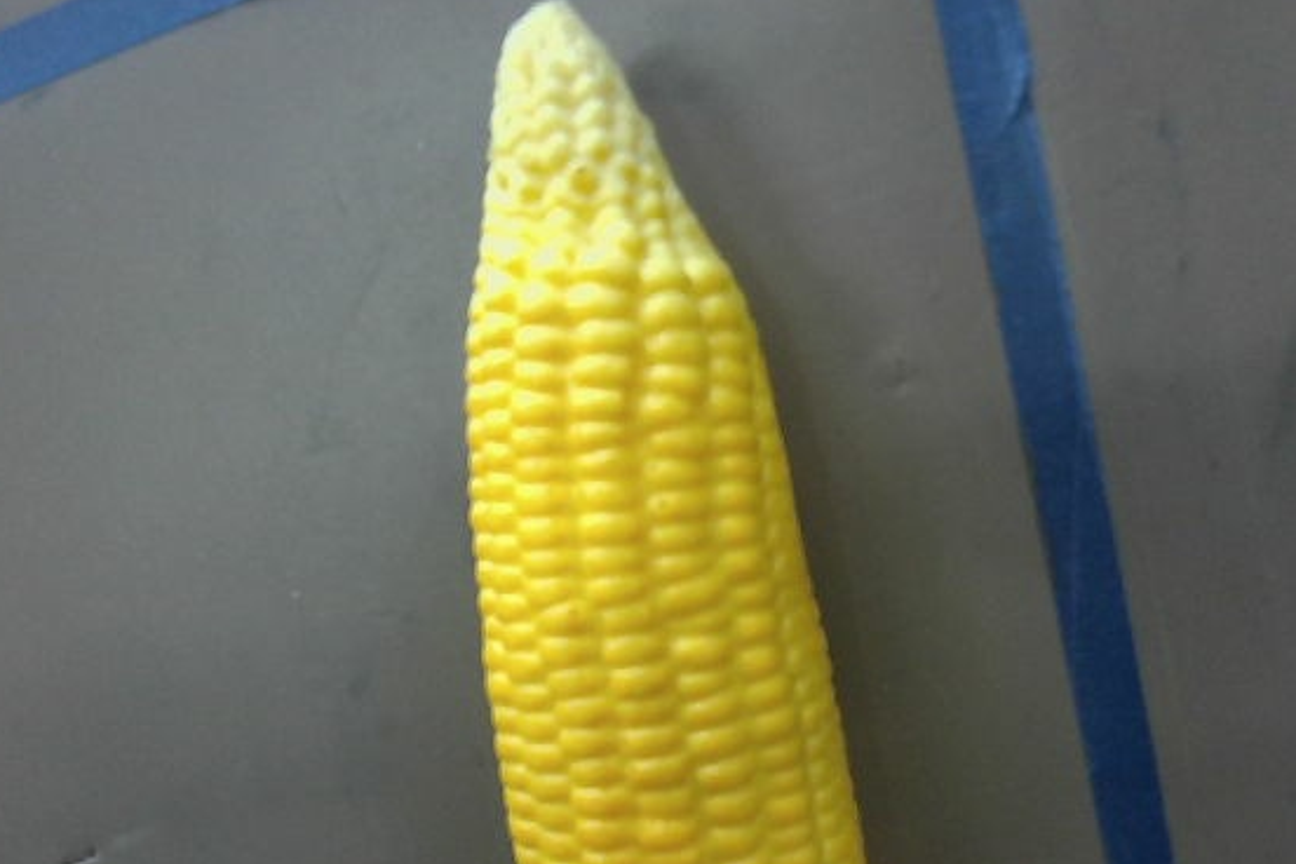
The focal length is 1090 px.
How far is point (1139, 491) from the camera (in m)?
0.15
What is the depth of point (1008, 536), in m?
0.16
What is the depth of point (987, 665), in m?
0.17
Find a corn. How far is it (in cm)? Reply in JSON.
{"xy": [677, 792], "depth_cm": 13.1}
